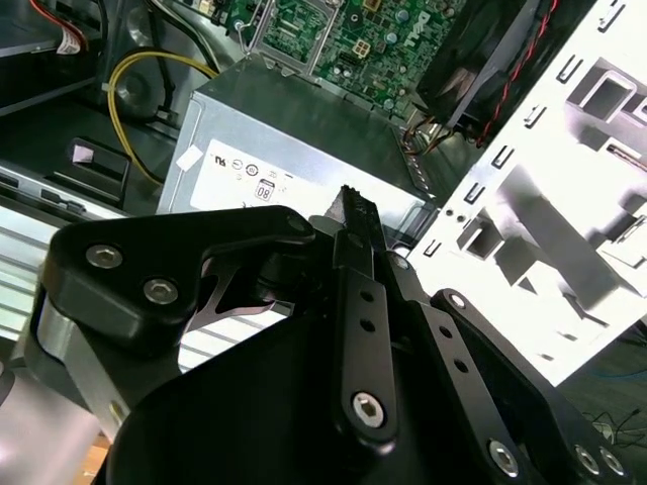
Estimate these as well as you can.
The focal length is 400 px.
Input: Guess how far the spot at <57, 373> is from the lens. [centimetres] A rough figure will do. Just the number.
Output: 8
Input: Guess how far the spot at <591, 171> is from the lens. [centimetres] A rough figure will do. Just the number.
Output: 37
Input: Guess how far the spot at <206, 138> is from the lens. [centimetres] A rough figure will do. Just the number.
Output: 21
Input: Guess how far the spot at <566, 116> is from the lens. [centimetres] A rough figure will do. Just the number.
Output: 34
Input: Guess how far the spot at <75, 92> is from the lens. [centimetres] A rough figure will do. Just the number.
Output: 32
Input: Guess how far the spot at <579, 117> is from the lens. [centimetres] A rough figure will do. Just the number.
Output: 34
